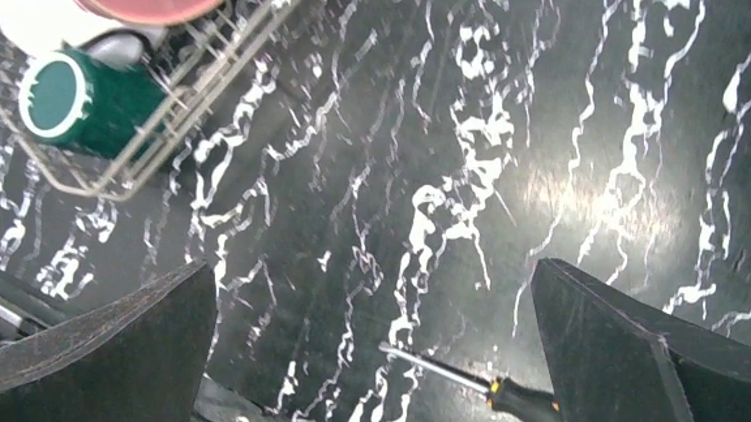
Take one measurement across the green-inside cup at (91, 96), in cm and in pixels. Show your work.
Physical size ~ 7.4 cm
Endpoints: (77, 150), (100, 63)
Apparent size = sqrt((100 - 77)**2 + (150 - 63)**2) = 90 px
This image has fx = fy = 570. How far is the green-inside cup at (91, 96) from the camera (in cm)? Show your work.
Distance from the camera = focal length * physical size / apparent size = 570 * 7.4 / 90 = 46.9 cm
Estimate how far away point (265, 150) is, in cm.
49.9
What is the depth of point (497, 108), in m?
0.436
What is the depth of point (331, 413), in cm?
44.8
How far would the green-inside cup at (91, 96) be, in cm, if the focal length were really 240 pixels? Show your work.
Distance from the camera = focal length * physical size / apparent size = 240 * 7.4 / 90 = 19.7 cm
